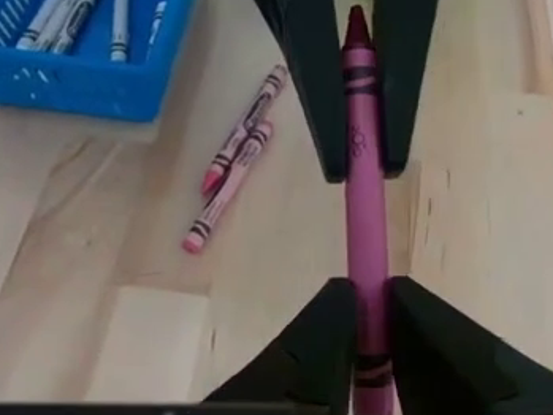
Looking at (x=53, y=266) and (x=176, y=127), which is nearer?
(x=53, y=266)

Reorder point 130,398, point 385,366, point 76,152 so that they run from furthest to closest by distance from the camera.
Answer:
point 76,152
point 130,398
point 385,366

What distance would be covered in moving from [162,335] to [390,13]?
0.176m

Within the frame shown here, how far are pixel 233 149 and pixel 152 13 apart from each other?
0.380ft

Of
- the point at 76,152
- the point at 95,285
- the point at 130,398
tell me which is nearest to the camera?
the point at 130,398

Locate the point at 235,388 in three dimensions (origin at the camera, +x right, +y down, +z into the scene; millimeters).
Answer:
(-5, 22, 63)

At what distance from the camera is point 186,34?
12.56 inches

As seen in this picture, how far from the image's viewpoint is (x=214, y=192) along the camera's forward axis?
0.267m

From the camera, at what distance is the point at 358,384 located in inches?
3.90

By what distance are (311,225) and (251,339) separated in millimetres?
64

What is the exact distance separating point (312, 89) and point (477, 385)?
6.9 centimetres

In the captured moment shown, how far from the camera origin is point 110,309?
23.8 centimetres

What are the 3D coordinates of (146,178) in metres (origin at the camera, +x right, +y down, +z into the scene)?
(-0.066, -0.015, 0.270)

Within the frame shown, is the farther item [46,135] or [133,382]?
[46,135]

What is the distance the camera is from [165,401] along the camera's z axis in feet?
0.722

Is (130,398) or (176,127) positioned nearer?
(130,398)

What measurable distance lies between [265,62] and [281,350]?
0.261 m

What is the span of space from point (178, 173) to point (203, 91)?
0.056 meters

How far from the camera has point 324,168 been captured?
0.364ft

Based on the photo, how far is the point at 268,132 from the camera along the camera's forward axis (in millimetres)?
278

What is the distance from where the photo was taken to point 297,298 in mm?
242

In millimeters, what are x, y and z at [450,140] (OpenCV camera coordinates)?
(100, -39, 286)

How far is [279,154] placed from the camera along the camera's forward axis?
10.98 inches
